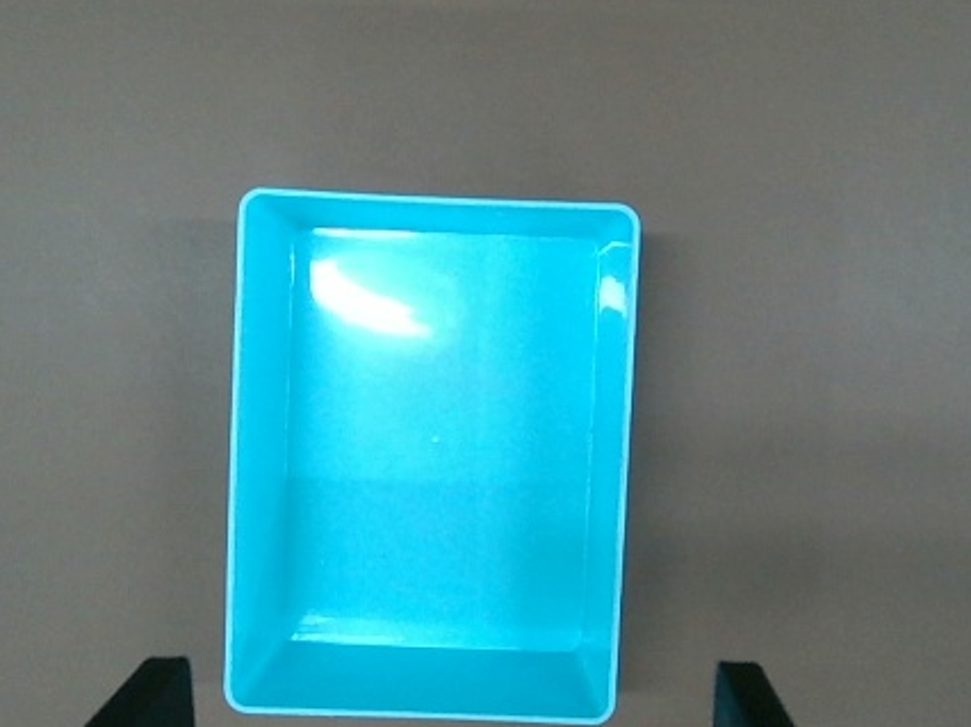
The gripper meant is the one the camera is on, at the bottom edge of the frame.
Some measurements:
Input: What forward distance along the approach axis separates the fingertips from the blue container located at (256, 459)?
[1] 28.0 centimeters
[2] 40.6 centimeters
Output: 2
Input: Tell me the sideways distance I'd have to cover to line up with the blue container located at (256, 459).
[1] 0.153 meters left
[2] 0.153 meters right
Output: 1
